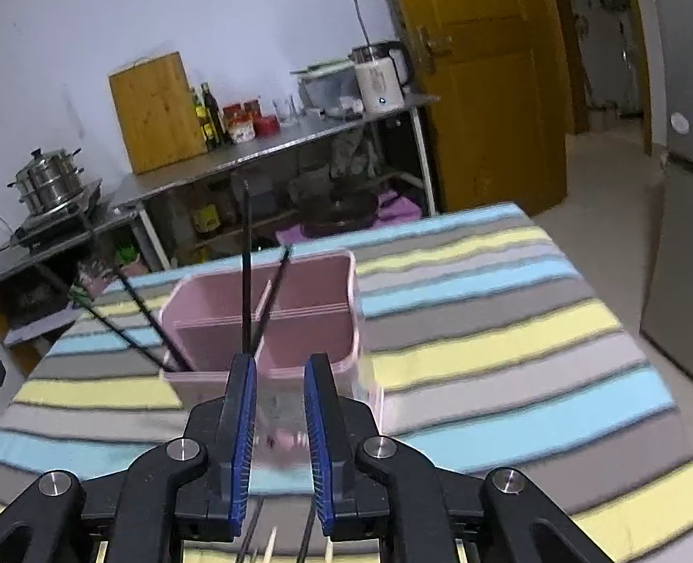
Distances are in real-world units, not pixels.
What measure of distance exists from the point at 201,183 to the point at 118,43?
695mm

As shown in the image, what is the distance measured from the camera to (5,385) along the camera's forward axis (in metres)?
1.12

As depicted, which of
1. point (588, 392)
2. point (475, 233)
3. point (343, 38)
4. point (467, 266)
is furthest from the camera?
point (343, 38)

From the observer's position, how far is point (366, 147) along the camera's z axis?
5.468 feet

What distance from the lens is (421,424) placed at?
325 mm

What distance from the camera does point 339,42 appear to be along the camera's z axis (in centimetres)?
160.5

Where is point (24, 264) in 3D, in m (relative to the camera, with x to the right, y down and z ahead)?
(-1.038, -0.046, 1.073)

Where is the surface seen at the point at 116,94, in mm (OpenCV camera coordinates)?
(-887, -746, 1353)

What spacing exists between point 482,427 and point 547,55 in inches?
77.33

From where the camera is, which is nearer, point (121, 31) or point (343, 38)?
point (121, 31)

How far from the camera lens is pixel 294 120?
1.57 m

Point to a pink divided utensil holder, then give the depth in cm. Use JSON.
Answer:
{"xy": [280, 317], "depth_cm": 29.2}

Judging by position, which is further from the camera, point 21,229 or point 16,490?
point 21,229

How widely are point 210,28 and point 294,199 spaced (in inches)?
31.51

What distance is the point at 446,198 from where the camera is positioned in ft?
5.61

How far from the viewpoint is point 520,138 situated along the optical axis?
1749 millimetres

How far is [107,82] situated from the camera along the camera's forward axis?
52.45 inches

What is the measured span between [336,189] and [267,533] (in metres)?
1.51
